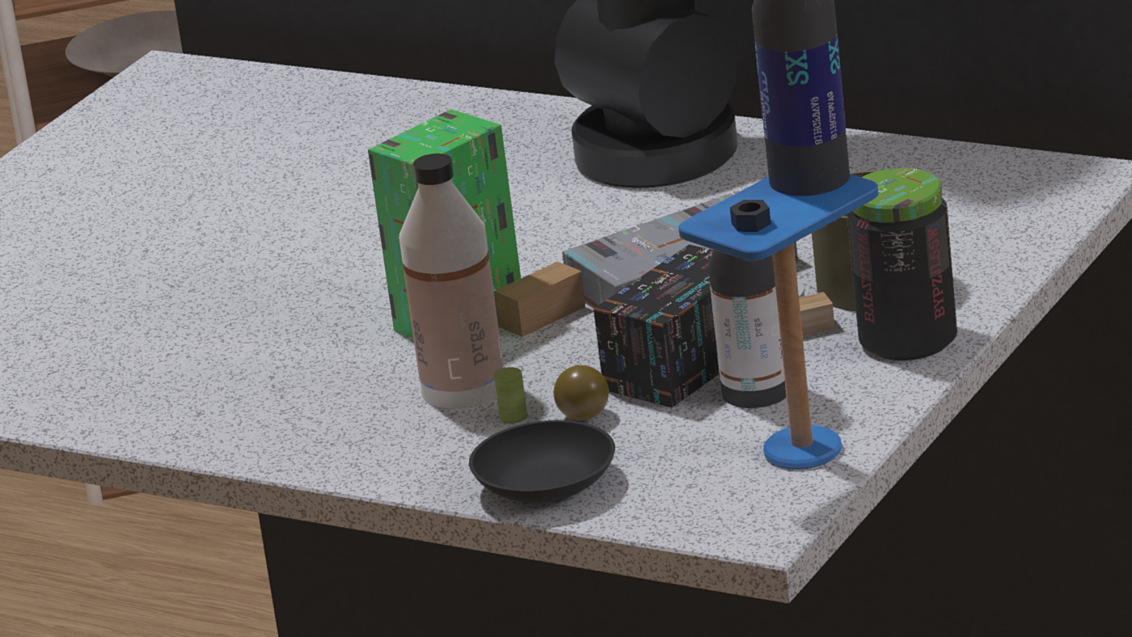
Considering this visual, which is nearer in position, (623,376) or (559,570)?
(623,376)

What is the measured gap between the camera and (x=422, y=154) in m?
3.402

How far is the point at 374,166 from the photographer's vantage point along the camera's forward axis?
134.90 inches

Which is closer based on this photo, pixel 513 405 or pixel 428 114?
pixel 513 405

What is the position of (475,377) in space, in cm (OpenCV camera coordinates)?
(-7.0, 4.6, 335.2)

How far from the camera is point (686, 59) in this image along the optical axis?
144.12 inches

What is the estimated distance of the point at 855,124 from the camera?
382.7 cm

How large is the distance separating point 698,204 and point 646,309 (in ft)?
0.867

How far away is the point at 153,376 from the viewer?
3472 mm

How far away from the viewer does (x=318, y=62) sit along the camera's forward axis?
4.091 meters

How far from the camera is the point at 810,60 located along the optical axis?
3.107 meters

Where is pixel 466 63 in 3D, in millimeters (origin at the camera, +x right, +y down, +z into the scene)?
(-93, -237, 4006)

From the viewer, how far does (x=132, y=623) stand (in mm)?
4982

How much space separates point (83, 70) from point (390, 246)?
6.054 feet

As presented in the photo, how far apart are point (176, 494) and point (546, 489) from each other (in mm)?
332

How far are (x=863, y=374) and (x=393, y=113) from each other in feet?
2.357

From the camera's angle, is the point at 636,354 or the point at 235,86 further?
the point at 235,86
